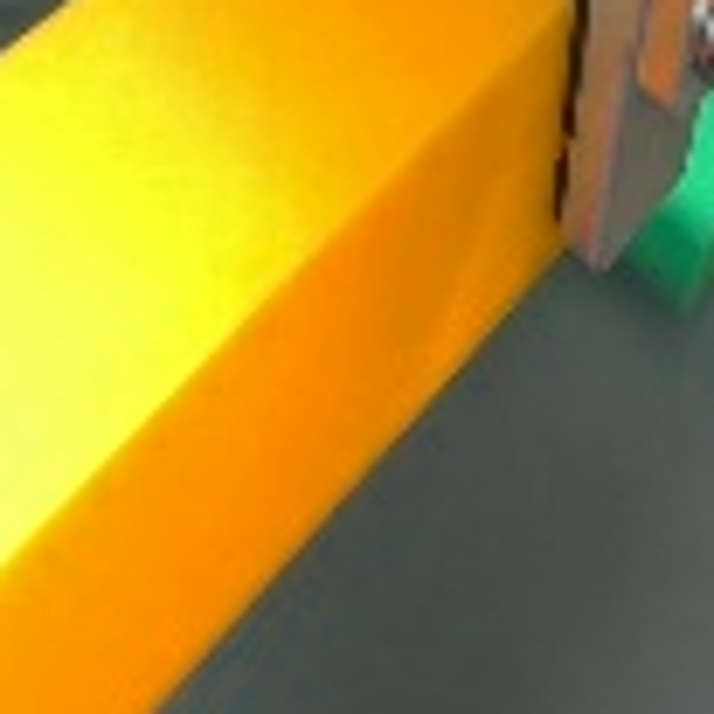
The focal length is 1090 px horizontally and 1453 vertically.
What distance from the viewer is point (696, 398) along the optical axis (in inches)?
14.02

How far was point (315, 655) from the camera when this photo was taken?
32.4 cm

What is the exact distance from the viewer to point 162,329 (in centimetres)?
10.6

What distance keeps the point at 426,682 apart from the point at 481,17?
0.722ft

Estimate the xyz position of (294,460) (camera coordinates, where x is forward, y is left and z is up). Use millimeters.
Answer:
(126, 7, -9)

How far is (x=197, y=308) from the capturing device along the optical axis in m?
0.107

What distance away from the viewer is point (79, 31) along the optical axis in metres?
0.125

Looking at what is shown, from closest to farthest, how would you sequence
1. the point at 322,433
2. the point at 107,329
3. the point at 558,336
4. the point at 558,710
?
the point at 107,329, the point at 322,433, the point at 558,710, the point at 558,336

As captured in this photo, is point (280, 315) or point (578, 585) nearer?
point (280, 315)

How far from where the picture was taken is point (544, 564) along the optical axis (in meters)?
0.334

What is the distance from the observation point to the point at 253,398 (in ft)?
0.373

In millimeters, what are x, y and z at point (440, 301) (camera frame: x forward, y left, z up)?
(136, -11, 5)

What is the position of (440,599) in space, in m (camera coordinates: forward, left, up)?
(0.330, -0.026, -0.055)

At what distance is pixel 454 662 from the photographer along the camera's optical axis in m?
0.322

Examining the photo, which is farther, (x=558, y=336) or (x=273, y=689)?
(x=558, y=336)

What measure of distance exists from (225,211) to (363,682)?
225mm

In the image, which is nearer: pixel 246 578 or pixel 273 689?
pixel 246 578

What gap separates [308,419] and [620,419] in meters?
0.247

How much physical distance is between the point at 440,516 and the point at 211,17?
0.757 ft

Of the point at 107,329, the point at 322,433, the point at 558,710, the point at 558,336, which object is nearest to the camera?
the point at 107,329

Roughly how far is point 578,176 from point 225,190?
0.049 metres

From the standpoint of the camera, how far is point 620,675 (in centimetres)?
31.8

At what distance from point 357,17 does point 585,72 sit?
0.092 feet
